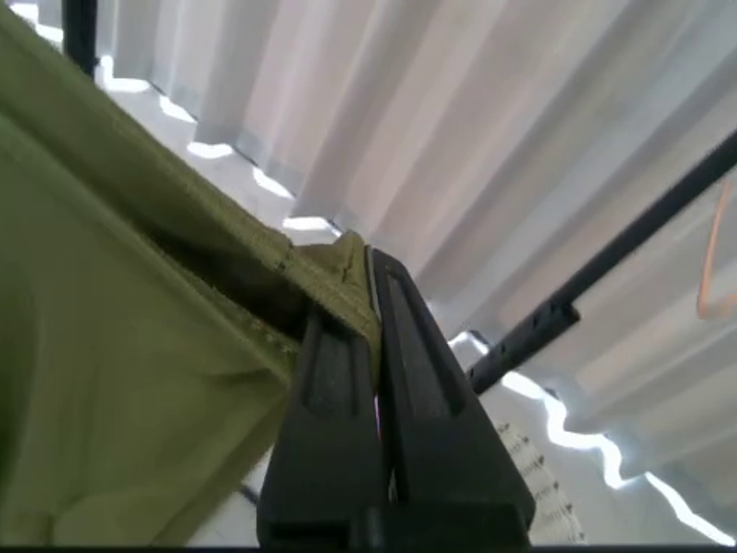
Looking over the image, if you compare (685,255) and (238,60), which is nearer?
(685,255)

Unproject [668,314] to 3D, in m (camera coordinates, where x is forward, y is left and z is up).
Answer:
(1.218, -0.694, -0.088)

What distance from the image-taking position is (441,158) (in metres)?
1.296

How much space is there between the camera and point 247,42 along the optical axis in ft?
4.522

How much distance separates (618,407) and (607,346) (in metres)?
0.179

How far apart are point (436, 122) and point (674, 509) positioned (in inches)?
50.12

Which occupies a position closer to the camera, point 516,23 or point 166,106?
point 516,23

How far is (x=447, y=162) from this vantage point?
1297 mm

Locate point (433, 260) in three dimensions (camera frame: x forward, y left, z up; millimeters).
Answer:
(1374, -173, 44)

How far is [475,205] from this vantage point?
4.093 ft

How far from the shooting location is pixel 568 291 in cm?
53.0

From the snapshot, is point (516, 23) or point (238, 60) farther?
point (238, 60)

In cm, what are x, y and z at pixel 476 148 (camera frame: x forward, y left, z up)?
(124.3, -26.1, 31.4)

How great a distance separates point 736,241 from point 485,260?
1.675 feet

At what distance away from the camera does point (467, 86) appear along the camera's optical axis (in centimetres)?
116.8

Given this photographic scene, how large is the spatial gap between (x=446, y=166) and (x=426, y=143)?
0.259ft

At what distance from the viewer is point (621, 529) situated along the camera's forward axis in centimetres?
135.6

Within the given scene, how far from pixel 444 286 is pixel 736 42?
79.9 centimetres

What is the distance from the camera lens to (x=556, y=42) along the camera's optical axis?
104.0 cm

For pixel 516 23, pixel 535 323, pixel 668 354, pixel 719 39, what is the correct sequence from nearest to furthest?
pixel 535 323, pixel 719 39, pixel 516 23, pixel 668 354

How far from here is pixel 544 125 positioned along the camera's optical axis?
1098mm

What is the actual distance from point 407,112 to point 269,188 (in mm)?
539

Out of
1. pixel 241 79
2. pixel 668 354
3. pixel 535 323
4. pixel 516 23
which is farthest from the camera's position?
pixel 241 79
